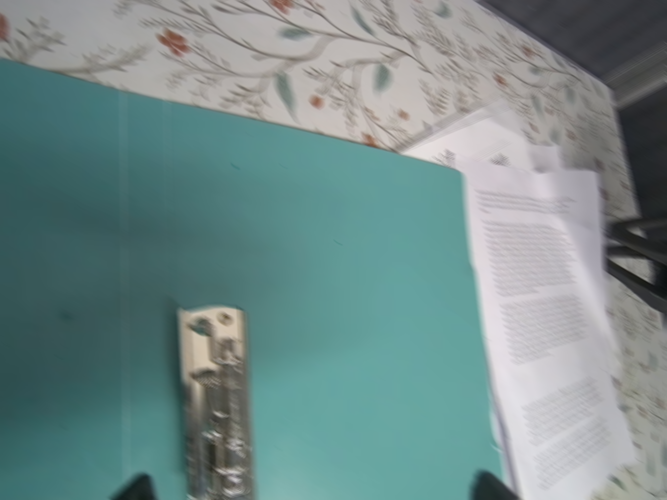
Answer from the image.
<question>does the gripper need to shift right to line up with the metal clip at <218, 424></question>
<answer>no</answer>
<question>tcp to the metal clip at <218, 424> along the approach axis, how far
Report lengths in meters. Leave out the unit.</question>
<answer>0.061</answer>
